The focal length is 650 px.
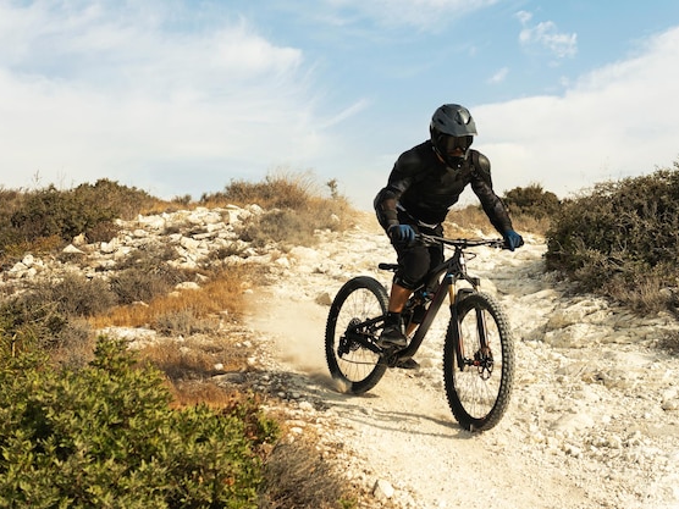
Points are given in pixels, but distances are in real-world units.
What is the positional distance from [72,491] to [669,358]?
586 centimetres

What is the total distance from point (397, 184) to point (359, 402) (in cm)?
209

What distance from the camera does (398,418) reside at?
5.67m

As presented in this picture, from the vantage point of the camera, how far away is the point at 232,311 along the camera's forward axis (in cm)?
981

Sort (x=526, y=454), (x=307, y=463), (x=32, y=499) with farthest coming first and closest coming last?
1. (x=526, y=454)
2. (x=307, y=463)
3. (x=32, y=499)

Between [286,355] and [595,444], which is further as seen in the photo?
[286,355]

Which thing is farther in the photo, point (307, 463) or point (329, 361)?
point (329, 361)

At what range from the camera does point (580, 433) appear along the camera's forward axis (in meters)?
5.20

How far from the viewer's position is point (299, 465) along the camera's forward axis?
12.9ft

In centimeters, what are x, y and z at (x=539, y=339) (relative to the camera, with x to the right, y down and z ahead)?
(245, 105, 796)

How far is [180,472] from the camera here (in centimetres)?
304

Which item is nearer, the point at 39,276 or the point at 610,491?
the point at 610,491

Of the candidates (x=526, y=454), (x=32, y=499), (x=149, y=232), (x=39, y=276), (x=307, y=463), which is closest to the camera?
(x=32, y=499)

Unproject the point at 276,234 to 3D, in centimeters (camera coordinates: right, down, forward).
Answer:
(-142, -44, 1459)

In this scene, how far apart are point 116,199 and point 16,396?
51.7 ft

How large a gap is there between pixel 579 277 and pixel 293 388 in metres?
4.78

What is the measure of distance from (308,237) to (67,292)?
570 cm

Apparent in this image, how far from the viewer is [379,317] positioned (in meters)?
5.99

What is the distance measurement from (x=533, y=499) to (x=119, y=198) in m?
16.3

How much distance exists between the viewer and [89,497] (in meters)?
2.72

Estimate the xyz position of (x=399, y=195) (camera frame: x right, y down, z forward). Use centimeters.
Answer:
(51, -49, 543)

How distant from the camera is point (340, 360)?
6762 mm

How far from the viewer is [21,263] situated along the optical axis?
46.9 feet
